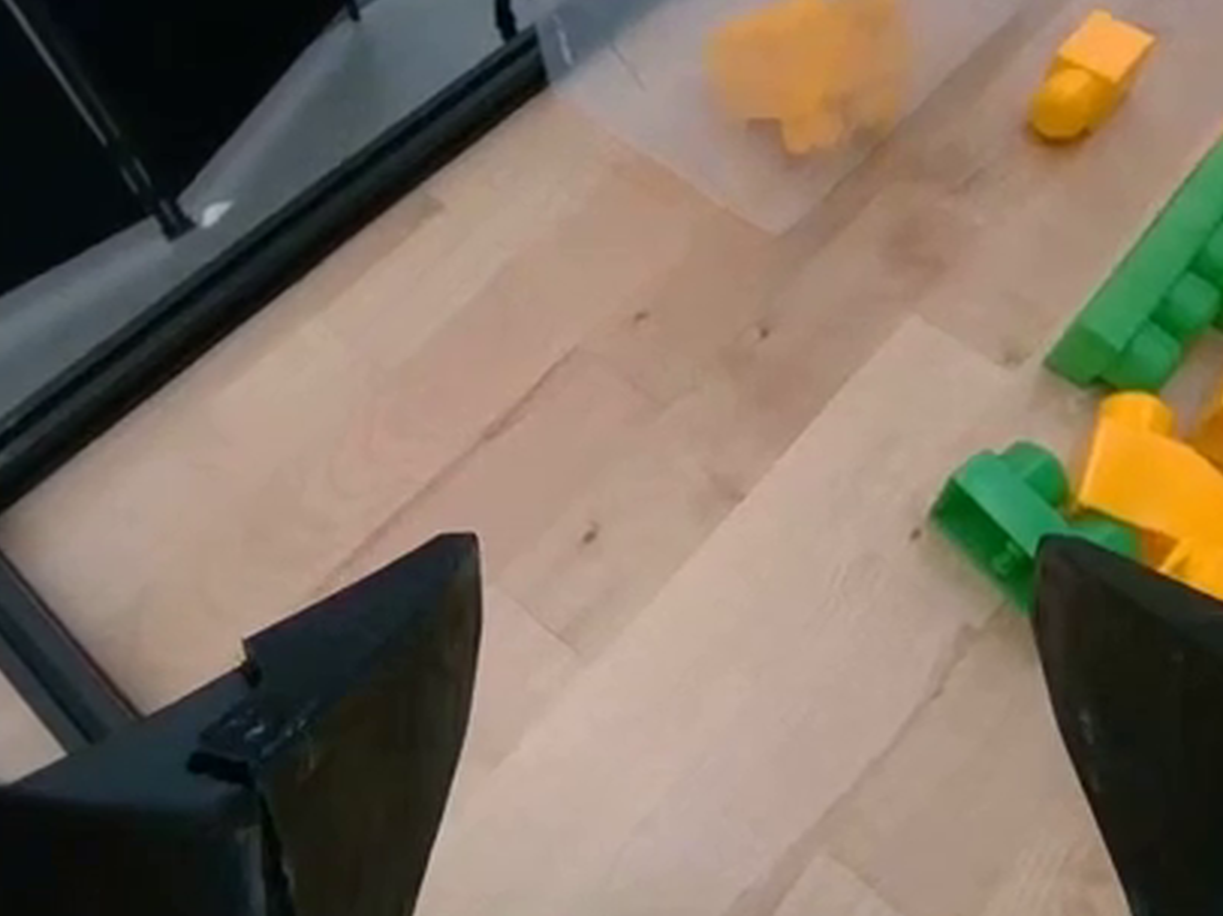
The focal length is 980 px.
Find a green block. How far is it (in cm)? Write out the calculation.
Position in the image: (995, 510)
Edge pixels: (986, 574), (1067, 490)
Size in pixels = √((1067 − 986)² + (574 − 490)²) = 117 px
Physical size ≈ 4.0 cm
Distance from the camera = focal length × physical size ÷ size in pixels = 980 × 4.0 ÷ 117 = 33.5 cm
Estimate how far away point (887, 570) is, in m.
0.346
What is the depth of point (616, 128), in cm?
45.5
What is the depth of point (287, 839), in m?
0.065
